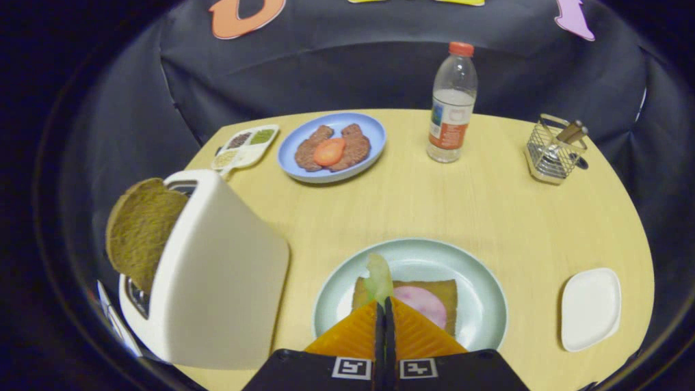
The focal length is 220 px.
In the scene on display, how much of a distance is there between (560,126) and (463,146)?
0.53 m

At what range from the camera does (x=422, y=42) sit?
0.41m

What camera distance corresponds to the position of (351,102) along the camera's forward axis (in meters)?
0.61

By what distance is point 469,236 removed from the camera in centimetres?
25.2

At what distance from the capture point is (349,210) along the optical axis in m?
0.32

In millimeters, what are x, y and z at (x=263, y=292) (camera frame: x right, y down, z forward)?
(-98, 119, 207)

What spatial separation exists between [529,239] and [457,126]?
0.22 m

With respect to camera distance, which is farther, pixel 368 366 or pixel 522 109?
pixel 522 109

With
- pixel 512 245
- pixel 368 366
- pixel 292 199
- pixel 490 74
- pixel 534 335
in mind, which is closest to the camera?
pixel 368 366

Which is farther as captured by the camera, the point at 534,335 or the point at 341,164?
the point at 341,164

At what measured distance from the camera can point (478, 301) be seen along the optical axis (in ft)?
0.59

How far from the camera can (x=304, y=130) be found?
17.85 inches

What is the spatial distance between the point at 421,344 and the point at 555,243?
0.30 meters

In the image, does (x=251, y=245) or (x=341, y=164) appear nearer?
(x=251, y=245)

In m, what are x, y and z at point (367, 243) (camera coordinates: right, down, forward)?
(0.025, 0.071, 0.276)

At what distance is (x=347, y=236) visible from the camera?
289 mm

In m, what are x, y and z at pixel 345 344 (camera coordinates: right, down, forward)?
(-0.005, 0.079, 0.079)

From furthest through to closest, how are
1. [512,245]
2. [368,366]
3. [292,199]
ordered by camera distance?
[292,199], [512,245], [368,366]

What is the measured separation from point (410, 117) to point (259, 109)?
50.9 centimetres

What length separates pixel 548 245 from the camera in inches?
8.10

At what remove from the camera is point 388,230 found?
28.3cm

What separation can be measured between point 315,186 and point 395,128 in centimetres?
22.8

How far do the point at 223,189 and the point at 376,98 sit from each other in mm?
554
